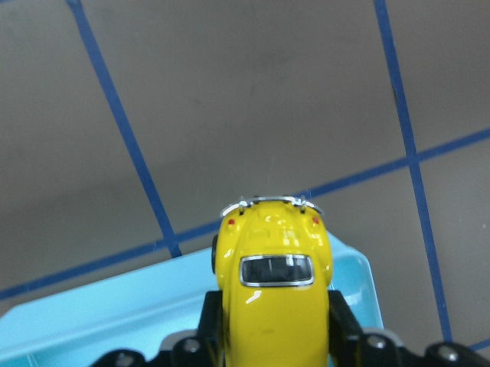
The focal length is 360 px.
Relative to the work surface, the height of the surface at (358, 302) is three inches.
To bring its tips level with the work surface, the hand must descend seven inches.
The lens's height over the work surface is twelve inches.
